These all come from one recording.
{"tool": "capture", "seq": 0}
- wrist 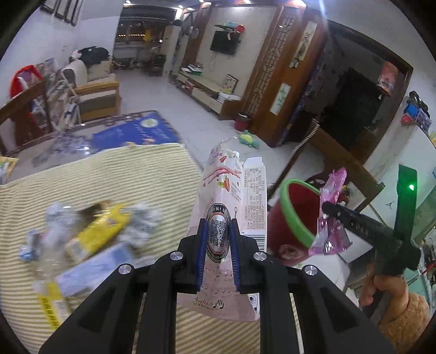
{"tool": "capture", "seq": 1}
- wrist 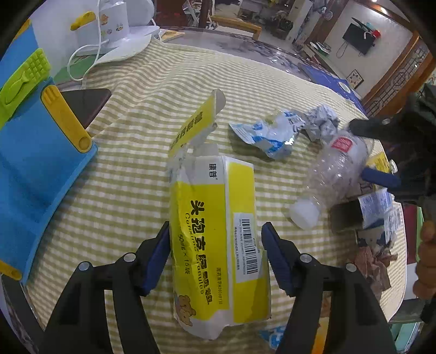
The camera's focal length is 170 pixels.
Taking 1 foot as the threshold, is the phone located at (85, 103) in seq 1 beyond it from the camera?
No
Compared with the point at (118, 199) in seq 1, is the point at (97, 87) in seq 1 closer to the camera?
No
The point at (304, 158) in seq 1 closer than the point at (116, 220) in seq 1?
No
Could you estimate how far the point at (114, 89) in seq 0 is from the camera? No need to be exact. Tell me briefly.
The point at (114, 89) in seq 0 sits about 5 feet away.
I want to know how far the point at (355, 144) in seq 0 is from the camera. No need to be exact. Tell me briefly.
The point at (355, 144) in seq 0 sits about 7 feet away.
